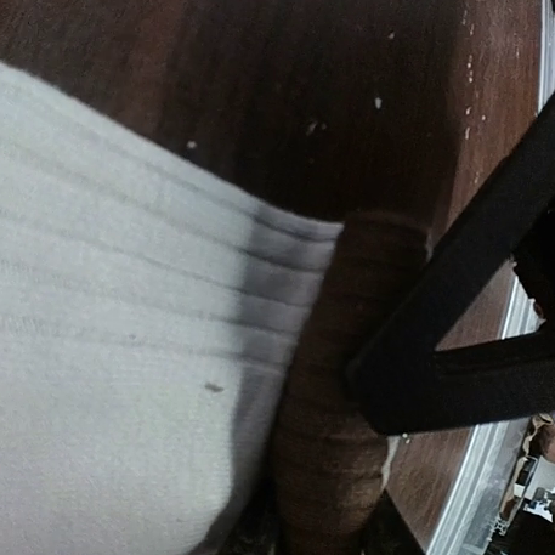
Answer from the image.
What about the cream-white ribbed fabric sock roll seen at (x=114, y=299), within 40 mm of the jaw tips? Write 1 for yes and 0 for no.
0

